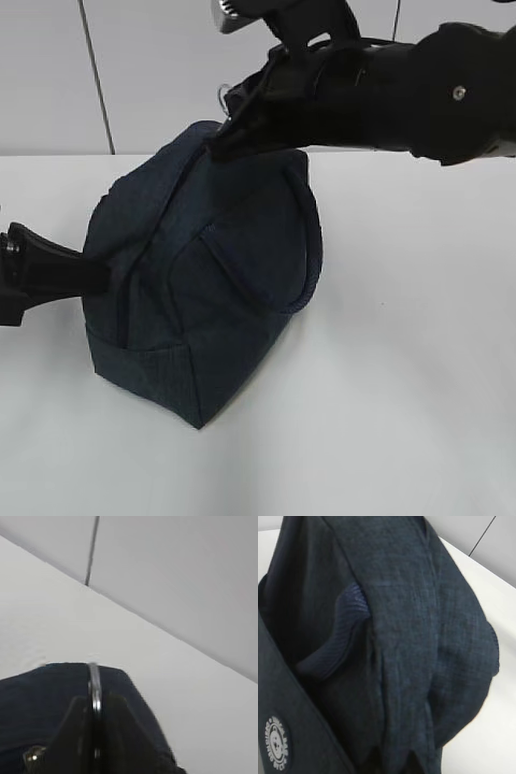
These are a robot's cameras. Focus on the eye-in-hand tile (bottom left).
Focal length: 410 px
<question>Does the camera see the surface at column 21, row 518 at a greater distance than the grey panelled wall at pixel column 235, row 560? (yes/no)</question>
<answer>yes</answer>
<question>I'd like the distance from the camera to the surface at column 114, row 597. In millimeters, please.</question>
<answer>560 mm</answer>
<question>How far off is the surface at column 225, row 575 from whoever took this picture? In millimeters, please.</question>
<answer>451 mm</answer>
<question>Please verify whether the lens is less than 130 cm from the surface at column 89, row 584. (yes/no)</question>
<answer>yes</answer>
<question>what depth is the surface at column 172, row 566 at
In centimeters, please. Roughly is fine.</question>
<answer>48 cm</answer>
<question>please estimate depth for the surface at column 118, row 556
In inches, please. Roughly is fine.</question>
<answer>20 in</answer>
